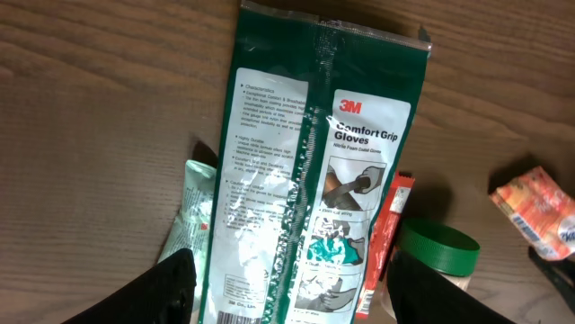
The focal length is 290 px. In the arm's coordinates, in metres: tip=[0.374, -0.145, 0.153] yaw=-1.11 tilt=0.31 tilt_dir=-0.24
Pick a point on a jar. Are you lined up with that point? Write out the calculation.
Jar: pixel (434, 242)
Spot straight below the gripper: (254, 172)
Offset right in the picture ≈ 0.145 m
Offset up in the picture ≈ -0.062 m
Picture right, in the arm's axes = (cos(yaw), sin(yaw)) = (cos(-1.11), sin(-1.11)) = (0.445, -0.896)
Picture up, in the arm's axes = (-sin(yaw), cos(yaw)) = (0.896, 0.445)
Move = offset right · picture right + offset up · picture up = 0.145 · (0.445, -0.896) + (-0.062) · (0.896, 0.445) = (0.009, -0.158) m
Goal = tip + move = (0.374, -0.145) + (0.009, -0.158) = (0.383, -0.303) m
Length of the move = √(0.009² + (-0.158)²) = 0.158 m
Lined up (within 0.02 m)? 0.158 ≥ 0.02, so no
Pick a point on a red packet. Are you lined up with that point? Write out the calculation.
Red packet: pixel (402, 184)
Spot straight below the gripper: (254, 172)
Offset right in the picture ≈ 0.139 m
Offset up in the picture ≈ -0.024 m
Picture right, in the arm's axes = (cos(yaw), sin(yaw)) = (cos(-1.11), sin(-1.11)) = (0.445, -0.896)
Picture up, in the arm's axes = (-sin(yaw), cos(yaw)) = (0.896, 0.445)
Move = offset right · picture right + offset up · picture up = 0.139 · (0.445, -0.896) + (-0.024) · (0.896, 0.445) = (0.040, -0.135) m
Goal = tip + move = (0.374, -0.145) + (0.040, -0.135) = (0.414, -0.280) m
Length of the move = √(0.040² + (-0.135)²) = 0.141 m
Lined up (within 0.02 m)? 0.141 ≥ 0.02, so no
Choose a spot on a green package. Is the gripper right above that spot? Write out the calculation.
Green package: pixel (326, 81)
Spot straight below the gripper: (254, 172)
Offset right in the picture ≈ 0.050 m
Offset up in the picture ≈ 0.065 m
Picture right, in the arm's axes = (cos(yaw), sin(yaw)) = (cos(-1.11), sin(-1.11)) = (0.445, -0.896)
Picture up, in the arm's axes = (-sin(yaw), cos(yaw)) = (0.896, 0.445)
Move = offset right · picture right + offset up · picture up = 0.050 · (0.445, -0.896) + 0.065 · (0.896, 0.445) = (0.080, -0.016) m
Goal = tip + move = (0.374, -0.145) + (0.080, -0.016) = (0.454, -0.161) m
Length of the move = √(0.080² + (-0.016)²) = 0.082 m
Lined up (within 0.02 m)? 0.082 ≥ 0.02, so no
